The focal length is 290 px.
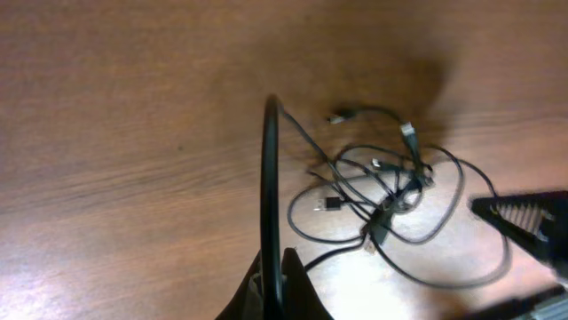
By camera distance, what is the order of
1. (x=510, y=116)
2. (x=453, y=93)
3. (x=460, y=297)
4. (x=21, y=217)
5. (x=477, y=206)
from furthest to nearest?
(x=460, y=297) → (x=510, y=116) → (x=453, y=93) → (x=477, y=206) → (x=21, y=217)

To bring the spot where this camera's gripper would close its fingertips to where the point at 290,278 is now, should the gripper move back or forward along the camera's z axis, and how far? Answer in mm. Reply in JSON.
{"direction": "back", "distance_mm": 24}

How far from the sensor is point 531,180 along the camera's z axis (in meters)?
0.424

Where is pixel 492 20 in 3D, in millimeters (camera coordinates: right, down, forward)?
(237, -161, 326)

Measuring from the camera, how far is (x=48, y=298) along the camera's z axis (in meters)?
0.265

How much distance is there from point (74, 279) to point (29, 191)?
92mm

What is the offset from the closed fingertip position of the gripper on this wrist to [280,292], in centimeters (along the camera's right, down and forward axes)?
(0.0, -0.4, -2.9)

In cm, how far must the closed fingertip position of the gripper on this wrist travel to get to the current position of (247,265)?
24.1

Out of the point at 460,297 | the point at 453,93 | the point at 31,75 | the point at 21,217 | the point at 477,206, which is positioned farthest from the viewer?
the point at 460,297

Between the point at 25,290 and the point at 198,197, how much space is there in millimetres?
171

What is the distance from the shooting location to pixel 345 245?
1.157 ft

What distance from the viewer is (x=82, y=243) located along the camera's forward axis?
0.261 metres

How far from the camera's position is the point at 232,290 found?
0.322 metres

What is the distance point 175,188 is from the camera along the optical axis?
272 mm

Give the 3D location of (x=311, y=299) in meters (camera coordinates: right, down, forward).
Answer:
(0.006, 0.030, 0.062)

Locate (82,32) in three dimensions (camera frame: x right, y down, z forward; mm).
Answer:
(-156, -98, 219)

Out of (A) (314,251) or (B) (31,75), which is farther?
(A) (314,251)

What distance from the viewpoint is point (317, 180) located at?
315mm

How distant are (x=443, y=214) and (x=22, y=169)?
0.461 meters

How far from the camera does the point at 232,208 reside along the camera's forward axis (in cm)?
29.5

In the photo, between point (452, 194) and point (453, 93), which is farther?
point (452, 194)

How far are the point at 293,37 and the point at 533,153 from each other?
1.285 ft

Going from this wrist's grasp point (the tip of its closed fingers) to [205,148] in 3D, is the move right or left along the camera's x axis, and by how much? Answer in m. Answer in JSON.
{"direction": "left", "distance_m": 0.073}

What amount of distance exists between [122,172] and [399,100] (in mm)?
290

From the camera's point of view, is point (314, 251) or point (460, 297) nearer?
point (314, 251)

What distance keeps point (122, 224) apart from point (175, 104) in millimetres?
123

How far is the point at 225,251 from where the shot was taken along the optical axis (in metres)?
0.306
